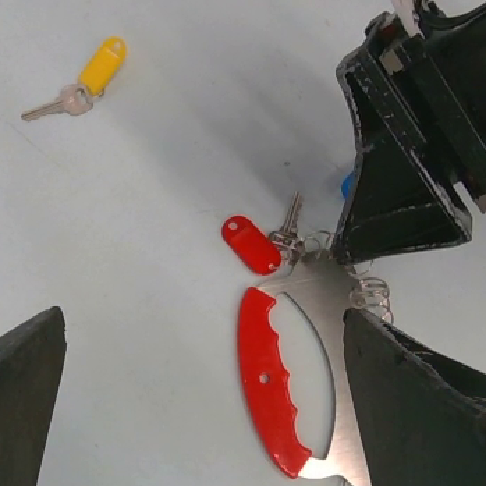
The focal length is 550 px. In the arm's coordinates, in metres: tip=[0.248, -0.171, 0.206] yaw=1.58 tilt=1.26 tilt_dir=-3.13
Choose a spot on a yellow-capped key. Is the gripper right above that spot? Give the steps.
Yellow-capped key: at (96, 75)
Spot straight below the gripper: (205, 405)
Error right in the image ≈ -0.079 m
Error up in the image ≈ 0.235 m
Image right, in the arm's axes = (cos(yaw), sin(yaw)) = (cos(1.58), sin(1.58)) = (-0.009, 1.000)
Image up, in the arm's axes = (-sin(yaw), cos(yaw)) = (-1.000, -0.009)
Move = error right · image right + error up · image up = -0.079 · (-0.009, 1.000) + 0.235 · (-1.000, -0.009) = (-0.234, -0.081) m
Goal = tip + move = (0.248, -0.171) + (-0.234, -0.081) = (0.014, -0.252) m
Length of the move = √((-0.234)² + (-0.081)²) = 0.248 m
Lined up (within 0.02 m)? 0.248 ≥ 0.02, so no
